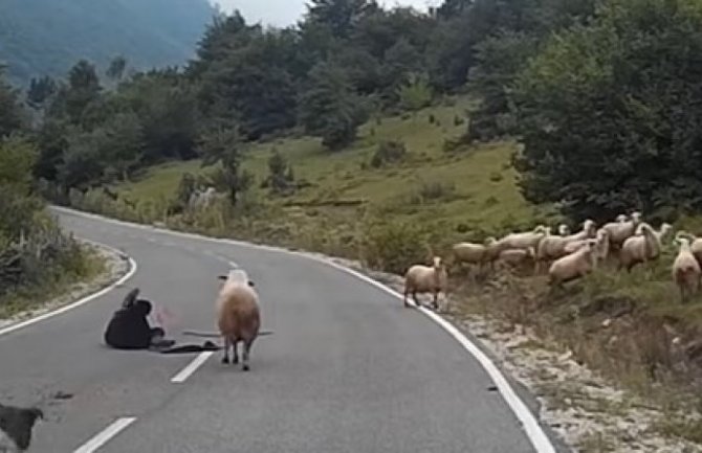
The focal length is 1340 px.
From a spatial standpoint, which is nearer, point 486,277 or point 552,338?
point 552,338

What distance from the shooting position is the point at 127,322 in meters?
17.5

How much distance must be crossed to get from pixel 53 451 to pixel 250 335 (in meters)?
5.41

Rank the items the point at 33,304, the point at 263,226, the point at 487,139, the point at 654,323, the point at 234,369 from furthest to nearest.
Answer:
the point at 487,139, the point at 263,226, the point at 33,304, the point at 654,323, the point at 234,369

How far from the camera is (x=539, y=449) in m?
9.94

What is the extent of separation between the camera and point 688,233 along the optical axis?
27.0 meters

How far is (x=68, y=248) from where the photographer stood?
115 ft

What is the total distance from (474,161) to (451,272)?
3446 centimetres

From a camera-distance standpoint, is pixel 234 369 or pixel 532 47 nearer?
pixel 234 369

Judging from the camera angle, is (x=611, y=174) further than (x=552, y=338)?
Yes

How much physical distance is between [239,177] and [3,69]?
13505mm

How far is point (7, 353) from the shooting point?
16594mm

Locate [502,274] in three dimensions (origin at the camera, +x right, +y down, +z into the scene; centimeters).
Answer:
(325, 104, 2883)

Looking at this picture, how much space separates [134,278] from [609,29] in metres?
14.2

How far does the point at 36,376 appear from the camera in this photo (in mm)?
14273

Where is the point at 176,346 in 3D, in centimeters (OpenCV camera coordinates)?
(-225, 155, 1730)

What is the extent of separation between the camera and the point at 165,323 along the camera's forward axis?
67.7 ft

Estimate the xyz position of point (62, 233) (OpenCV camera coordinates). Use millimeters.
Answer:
(-7888, 200, 36656)

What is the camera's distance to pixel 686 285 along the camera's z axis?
66.6 feet

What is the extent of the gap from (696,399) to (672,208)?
1965cm

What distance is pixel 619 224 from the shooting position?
26906 millimetres

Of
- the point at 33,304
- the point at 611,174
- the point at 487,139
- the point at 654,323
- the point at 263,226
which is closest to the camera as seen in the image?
the point at 654,323

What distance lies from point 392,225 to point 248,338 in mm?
22468
